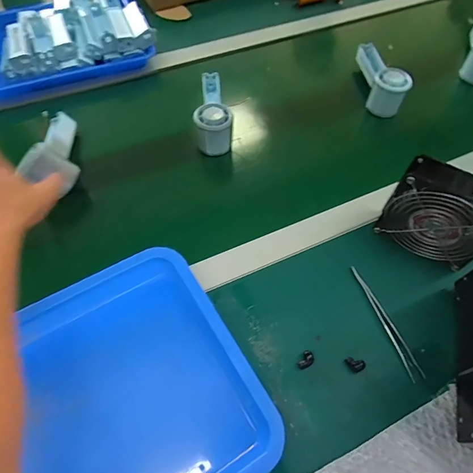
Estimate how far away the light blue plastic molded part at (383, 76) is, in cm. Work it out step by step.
Edge pixels: (372, 43), (372, 114)
True span ≈ 12.9 cm
Span in pixels = 114 - 43 = 71 px
Focal length ≈ 370 px
Depth = focal length × true span / span in pixels = 370 × 12.9 / 71 = 67.2 cm
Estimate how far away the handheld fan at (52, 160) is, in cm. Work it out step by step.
Edge pixels: (72, 118), (27, 180)
True span ≈ 11.0 cm
Span in pixels = √((72 - 27)² + (180 - 118)²) = 77 px
Depth = focal length × true span / span in pixels = 370 × 11.0 / 77 = 52.9 cm
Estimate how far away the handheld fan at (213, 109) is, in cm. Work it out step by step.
Edge pixels: (204, 72), (220, 156)
True span ≈ 13.7 cm
Span in pixels = √((220 - 204)² + (156 - 72)²) = 86 px
Depth = focal length × true span / span in pixels = 370 × 13.7 / 86 = 58.9 cm
